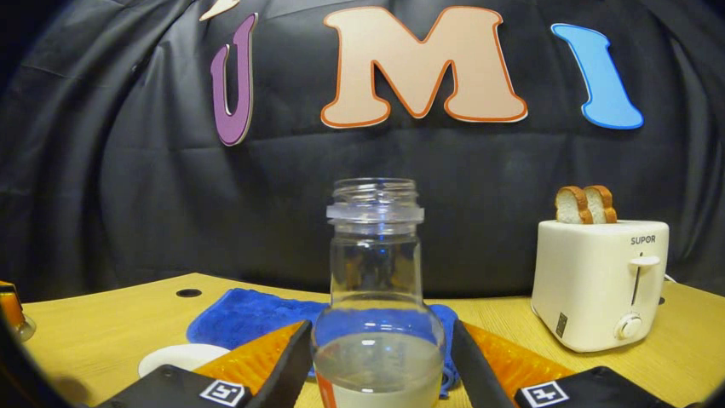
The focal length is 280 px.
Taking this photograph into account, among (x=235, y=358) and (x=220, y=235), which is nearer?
(x=235, y=358)

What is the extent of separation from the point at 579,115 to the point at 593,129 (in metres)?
0.041

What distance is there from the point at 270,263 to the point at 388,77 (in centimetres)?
47.4

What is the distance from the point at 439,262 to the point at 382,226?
0.383m

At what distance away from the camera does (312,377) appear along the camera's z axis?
22.8cm

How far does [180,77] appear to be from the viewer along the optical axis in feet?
1.979

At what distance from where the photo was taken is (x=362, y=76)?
0.453 meters

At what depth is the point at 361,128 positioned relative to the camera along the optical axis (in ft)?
1.518

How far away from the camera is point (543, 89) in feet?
1.231

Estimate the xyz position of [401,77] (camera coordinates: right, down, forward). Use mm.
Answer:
(65, -257, 435)

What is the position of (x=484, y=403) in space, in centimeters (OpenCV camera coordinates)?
(4.5, 8.9, 7.1)

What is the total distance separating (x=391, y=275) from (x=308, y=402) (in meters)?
0.200

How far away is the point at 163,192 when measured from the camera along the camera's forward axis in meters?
0.599

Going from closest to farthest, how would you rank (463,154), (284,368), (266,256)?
(284,368) → (463,154) → (266,256)

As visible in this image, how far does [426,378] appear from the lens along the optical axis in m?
0.094

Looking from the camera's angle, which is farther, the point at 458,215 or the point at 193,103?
the point at 193,103

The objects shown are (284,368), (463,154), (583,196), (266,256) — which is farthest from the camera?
(266,256)

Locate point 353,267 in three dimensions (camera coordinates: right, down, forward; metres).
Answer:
(-0.004, 0.029, 0.107)

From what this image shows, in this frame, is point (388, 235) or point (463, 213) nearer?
point (388, 235)

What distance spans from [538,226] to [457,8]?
526mm

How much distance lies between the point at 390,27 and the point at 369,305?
560 mm

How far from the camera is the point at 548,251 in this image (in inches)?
12.48

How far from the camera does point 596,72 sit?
33.5 centimetres
